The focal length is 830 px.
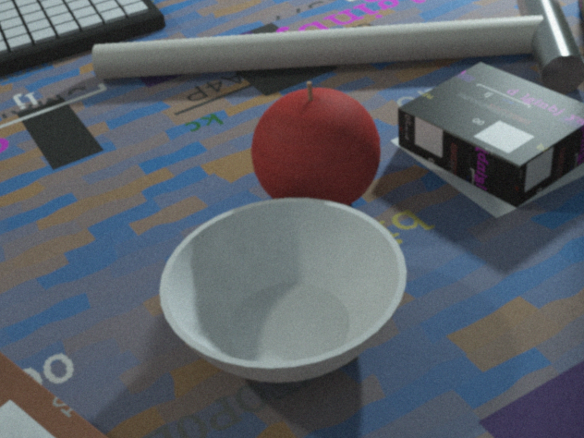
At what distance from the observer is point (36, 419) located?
1.018 feet

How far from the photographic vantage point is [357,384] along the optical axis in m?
0.361

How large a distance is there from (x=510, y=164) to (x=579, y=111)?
6.2 centimetres

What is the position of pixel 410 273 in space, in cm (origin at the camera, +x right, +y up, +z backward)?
(5.9, -2.7, -41.2)

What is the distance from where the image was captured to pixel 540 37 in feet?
1.770

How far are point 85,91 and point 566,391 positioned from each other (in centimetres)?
39.3

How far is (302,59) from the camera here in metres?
0.571

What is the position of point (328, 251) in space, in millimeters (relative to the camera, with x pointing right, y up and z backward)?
(18, -16, -405)

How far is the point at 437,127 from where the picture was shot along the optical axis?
0.462 m

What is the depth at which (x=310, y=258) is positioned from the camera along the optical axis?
40.9cm

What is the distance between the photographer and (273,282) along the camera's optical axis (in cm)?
40.9

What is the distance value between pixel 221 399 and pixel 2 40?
1.318ft

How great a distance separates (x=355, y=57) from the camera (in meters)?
0.568

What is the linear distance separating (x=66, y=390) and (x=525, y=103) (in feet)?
0.953
